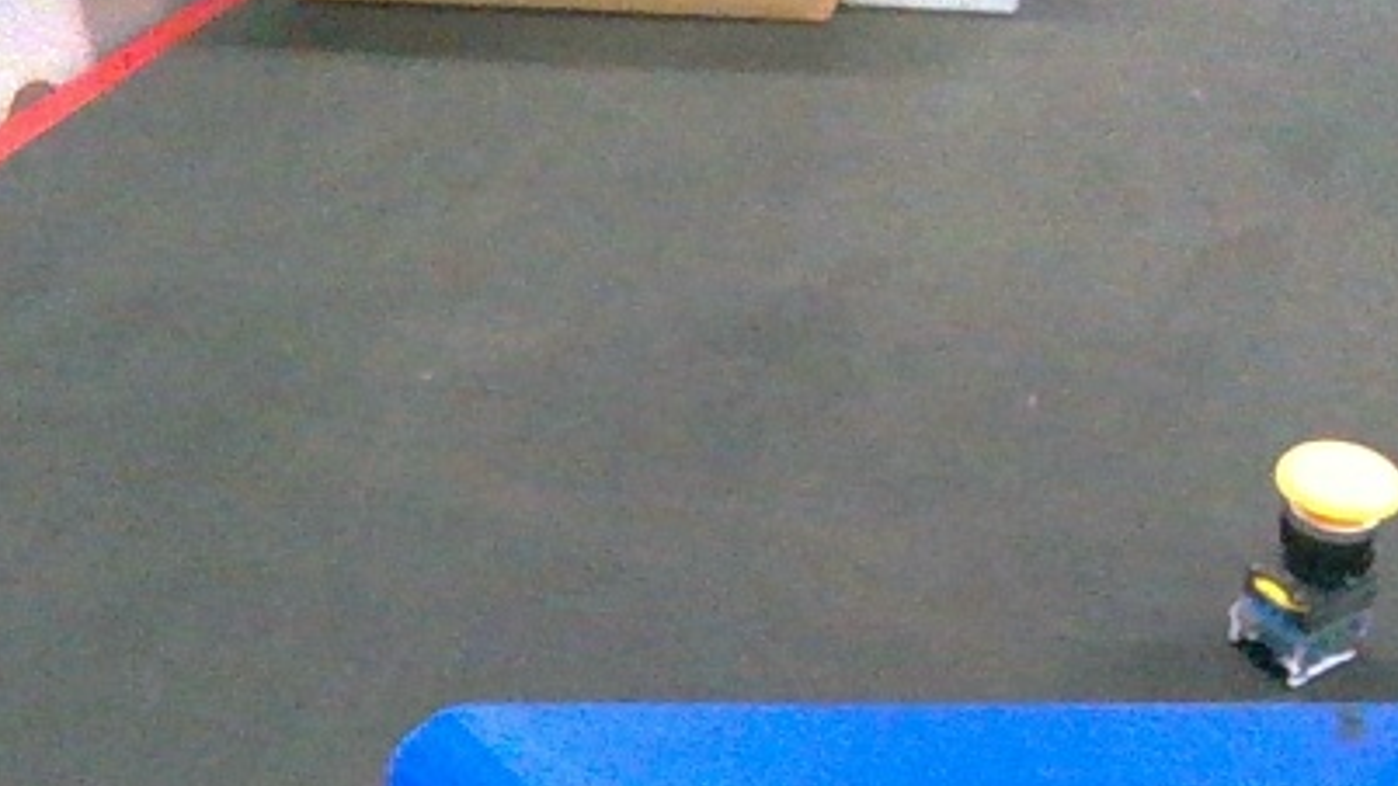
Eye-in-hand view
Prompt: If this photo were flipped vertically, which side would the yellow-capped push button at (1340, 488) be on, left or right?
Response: right

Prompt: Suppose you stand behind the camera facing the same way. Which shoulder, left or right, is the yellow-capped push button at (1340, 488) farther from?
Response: left

